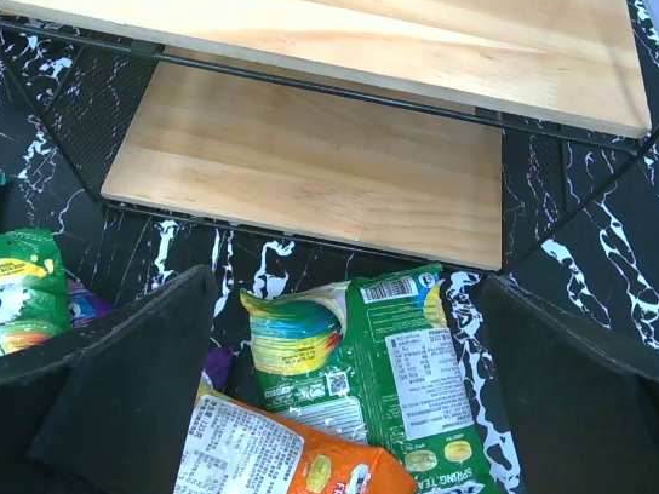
Euclidean distance to the orange bag at pixel (x=251, y=460) from fingertips:
13.9 cm
the green bag at pixel (x=356, y=360) lateral offset from the fingertips:
right 0.7 cm
the green bag at pixel (x=356, y=360) along-axis offset from the fingertips:
3.9 cm
